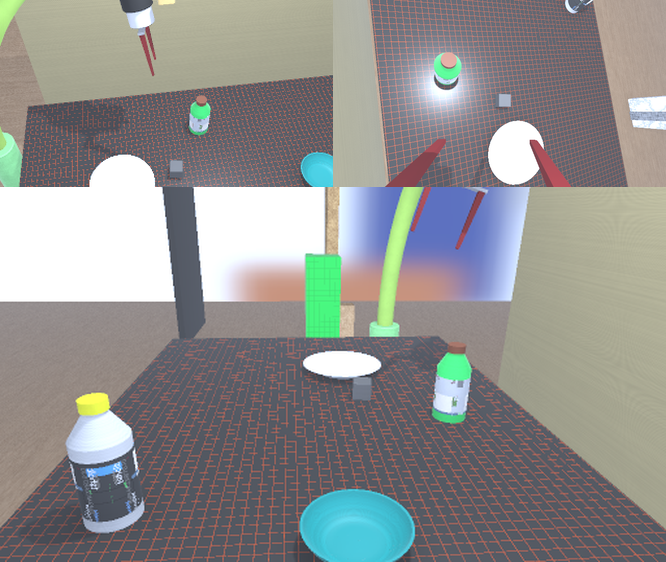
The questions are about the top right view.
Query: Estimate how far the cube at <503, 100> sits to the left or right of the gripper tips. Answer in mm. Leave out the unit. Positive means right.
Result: 24
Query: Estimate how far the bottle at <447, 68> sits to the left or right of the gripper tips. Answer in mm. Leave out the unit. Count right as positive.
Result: -91
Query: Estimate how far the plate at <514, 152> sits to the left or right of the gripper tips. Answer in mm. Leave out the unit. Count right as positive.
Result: 56
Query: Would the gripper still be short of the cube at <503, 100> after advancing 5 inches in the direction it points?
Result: yes
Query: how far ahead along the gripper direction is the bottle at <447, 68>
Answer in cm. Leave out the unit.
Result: 17.1
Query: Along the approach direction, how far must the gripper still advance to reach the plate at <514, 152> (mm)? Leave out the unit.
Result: 297
